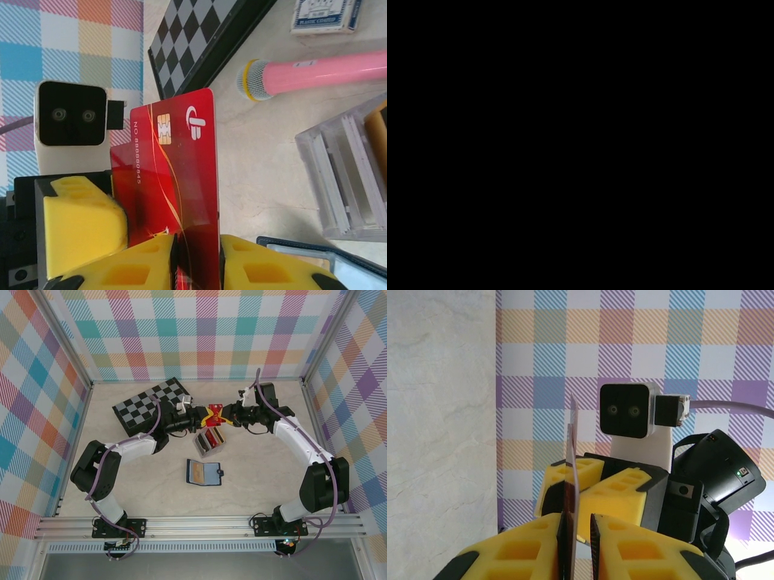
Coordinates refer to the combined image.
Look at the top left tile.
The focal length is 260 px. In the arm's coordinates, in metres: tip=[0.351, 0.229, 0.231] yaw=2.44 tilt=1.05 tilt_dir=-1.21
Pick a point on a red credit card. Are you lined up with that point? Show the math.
Red credit card: at (176, 177)
Spot straight below the gripper: (196, 247)
Error right in the picture ≈ -0.005 m
Error up in the picture ≈ 0.026 m
Picture right, in the arm's axes = (cos(yaw), sin(yaw)) = (cos(2.44), sin(2.44)) = (-0.764, 0.645)
Picture up, in the arm's axes = (-sin(yaw), cos(yaw)) = (-0.645, -0.764)
Move = error right · picture right + error up · picture up = -0.005 · (-0.764, 0.645) + 0.026 · (-0.645, -0.764) = (-0.013, -0.023) m
Target = tip + move = (0.351, 0.229) + (-0.013, -0.023) = (0.338, 0.206) m
Distance to move = √((-0.013)² + (-0.023)²) = 0.026 m
Lined up (within 0.02 m)? 0.026 ≥ 0.02, so no
